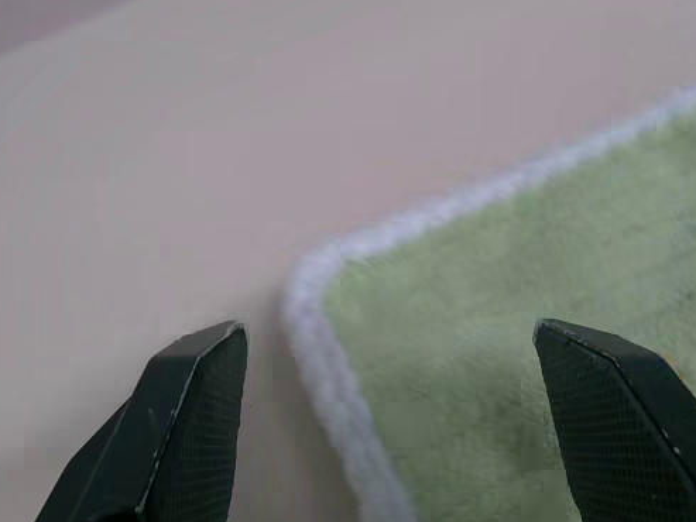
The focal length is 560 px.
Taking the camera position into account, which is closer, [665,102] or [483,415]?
[483,415]

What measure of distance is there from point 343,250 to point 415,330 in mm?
36

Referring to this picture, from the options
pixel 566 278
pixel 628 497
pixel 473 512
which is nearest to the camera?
pixel 628 497

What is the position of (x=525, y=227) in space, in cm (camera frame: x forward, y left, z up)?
(15.2, -4.8, 0.9)

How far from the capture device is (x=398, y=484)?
11.0cm

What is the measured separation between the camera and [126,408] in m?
0.07

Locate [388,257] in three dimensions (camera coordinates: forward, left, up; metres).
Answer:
(0.155, -0.011, 0.001)

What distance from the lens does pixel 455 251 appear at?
151 millimetres

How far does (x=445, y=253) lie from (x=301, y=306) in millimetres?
41

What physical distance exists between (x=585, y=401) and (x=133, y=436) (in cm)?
6.3

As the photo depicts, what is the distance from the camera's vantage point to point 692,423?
0.209 feet

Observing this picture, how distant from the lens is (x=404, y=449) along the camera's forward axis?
11.5 centimetres

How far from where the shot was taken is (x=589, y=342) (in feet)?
0.27

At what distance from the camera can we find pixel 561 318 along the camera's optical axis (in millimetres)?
134

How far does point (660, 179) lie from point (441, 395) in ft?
0.29

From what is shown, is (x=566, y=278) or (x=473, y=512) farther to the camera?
(x=566, y=278)

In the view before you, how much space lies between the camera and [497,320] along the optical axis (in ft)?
0.44

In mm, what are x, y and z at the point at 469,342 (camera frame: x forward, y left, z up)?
(132, -29, -19)

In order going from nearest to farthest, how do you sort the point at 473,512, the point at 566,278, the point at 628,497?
the point at 628,497 → the point at 473,512 → the point at 566,278

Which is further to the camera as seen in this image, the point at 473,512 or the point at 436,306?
the point at 436,306

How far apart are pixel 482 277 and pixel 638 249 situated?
0.130ft

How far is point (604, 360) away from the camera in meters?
0.08

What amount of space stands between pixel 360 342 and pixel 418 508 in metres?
0.04
